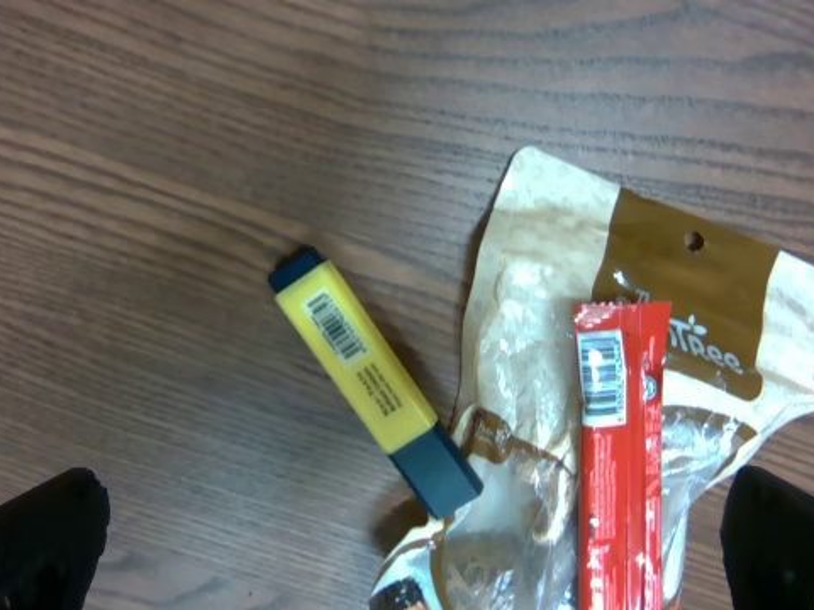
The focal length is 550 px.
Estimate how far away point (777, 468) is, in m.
0.24
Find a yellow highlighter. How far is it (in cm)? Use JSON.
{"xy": [317, 302], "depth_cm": 20.4}
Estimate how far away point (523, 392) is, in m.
0.20
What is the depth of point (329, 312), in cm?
20.4
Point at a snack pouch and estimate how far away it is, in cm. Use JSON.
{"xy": [585, 243], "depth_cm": 20.3}
